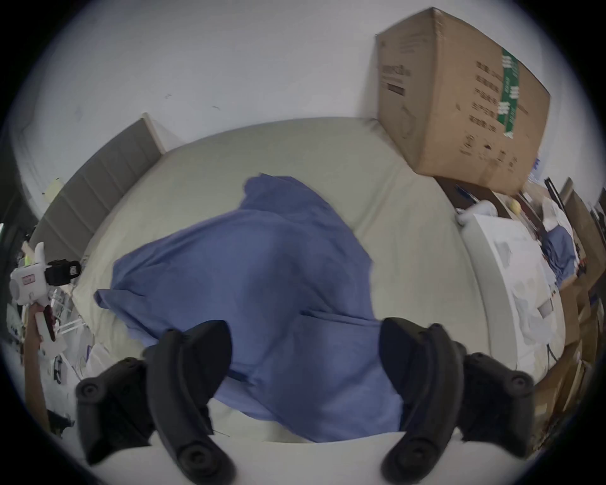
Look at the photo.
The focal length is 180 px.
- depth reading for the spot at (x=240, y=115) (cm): 85.7
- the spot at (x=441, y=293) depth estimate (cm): 23.4
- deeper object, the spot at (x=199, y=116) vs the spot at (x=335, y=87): spot at (x=199, y=116)
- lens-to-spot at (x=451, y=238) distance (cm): 29.2
